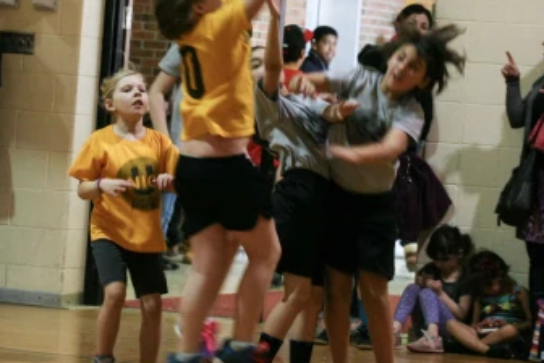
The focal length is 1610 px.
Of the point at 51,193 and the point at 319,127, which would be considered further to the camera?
the point at 51,193

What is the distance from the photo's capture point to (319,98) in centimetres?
559

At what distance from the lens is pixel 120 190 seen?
225 inches

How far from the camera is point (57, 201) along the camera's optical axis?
31.1 feet

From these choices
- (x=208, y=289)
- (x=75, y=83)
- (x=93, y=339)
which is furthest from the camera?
(x=75, y=83)

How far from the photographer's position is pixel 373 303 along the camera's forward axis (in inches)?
222

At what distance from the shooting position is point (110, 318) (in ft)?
19.1

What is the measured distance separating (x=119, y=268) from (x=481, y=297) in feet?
10.8

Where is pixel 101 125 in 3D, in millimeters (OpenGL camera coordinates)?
(-1018, 332, -9536)

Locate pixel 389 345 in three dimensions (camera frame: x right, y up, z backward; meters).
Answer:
(0.41, -0.58, -5.68)

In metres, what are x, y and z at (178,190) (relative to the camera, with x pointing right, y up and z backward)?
(-0.30, -0.03, -5.22)

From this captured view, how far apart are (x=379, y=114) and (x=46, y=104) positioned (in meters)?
4.33

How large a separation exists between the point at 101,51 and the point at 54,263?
1.29m

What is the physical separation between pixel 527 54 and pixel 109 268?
369 centimetres

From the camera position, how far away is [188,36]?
16.6 feet

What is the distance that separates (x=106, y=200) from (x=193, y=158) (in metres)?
0.83

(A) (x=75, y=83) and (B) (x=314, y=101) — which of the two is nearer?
(B) (x=314, y=101)

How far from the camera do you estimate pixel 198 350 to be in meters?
5.03

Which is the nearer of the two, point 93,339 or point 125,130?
point 125,130

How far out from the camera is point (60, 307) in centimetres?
947

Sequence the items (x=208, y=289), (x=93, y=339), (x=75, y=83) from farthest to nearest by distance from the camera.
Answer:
(x=75, y=83) > (x=93, y=339) > (x=208, y=289)

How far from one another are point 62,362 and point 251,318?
6.08 ft

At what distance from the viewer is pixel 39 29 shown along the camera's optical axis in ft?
30.9
